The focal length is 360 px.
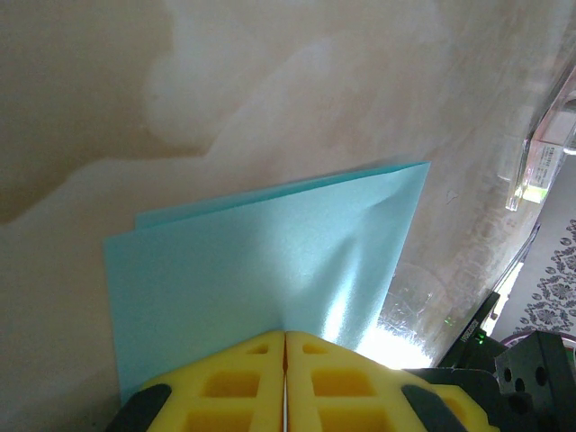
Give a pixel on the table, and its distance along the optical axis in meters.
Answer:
(108, 108), 0.043 meters

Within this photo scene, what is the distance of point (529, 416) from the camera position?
0.123m

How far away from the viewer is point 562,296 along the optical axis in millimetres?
595

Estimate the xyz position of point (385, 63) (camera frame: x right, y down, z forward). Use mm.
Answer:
(24, -36, 82)

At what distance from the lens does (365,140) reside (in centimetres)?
8.8

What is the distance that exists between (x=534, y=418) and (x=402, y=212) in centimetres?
8.6

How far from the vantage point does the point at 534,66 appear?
0.586 ft

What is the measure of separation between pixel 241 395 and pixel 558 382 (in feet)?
0.390

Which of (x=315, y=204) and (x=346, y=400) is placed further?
(x=315, y=204)

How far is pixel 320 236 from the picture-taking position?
0.291 ft

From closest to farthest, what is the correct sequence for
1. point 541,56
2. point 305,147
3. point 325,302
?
point 305,147
point 325,302
point 541,56

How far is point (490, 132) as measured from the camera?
0.167m

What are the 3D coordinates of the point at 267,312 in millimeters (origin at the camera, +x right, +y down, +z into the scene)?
(-3, 23, 85)

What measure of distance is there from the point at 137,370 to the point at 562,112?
1.001ft

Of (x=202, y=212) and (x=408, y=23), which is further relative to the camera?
(x=408, y=23)

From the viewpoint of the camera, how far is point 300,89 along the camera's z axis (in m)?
0.065

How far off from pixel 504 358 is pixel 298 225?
13.4cm

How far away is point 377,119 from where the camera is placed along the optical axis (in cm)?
8.9

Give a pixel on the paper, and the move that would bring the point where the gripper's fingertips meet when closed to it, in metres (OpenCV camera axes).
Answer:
(270,261), offset (-0.003, -0.025, -0.016)
